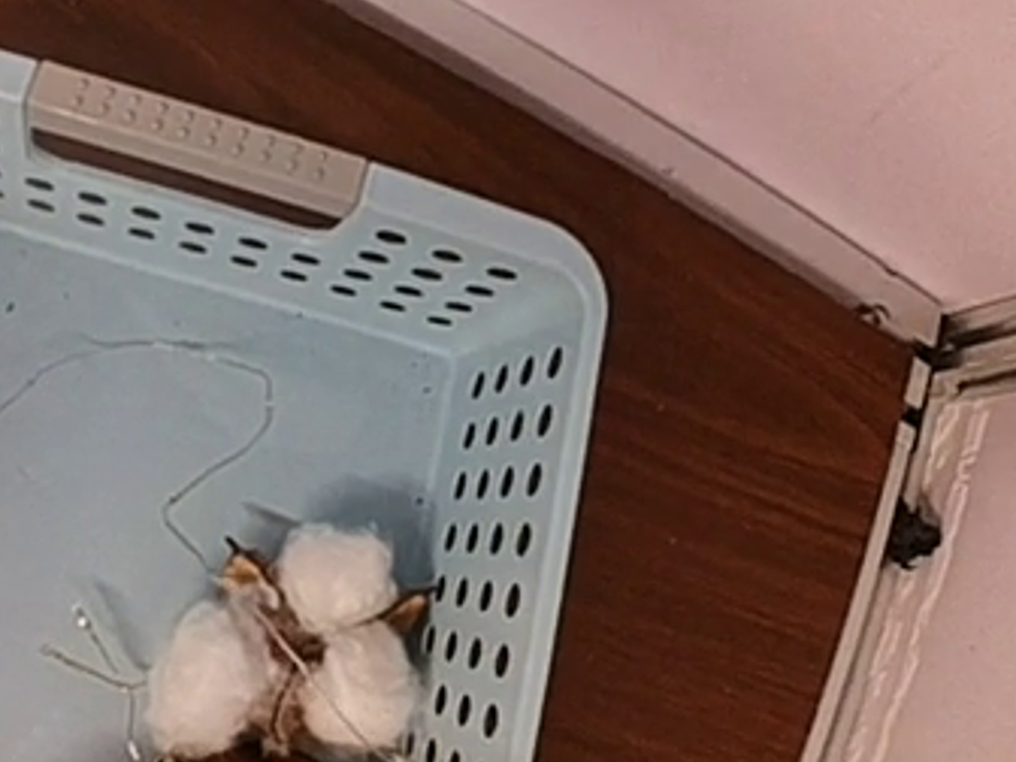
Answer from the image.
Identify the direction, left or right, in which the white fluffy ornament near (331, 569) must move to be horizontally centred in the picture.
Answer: right
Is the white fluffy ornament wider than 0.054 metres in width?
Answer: no
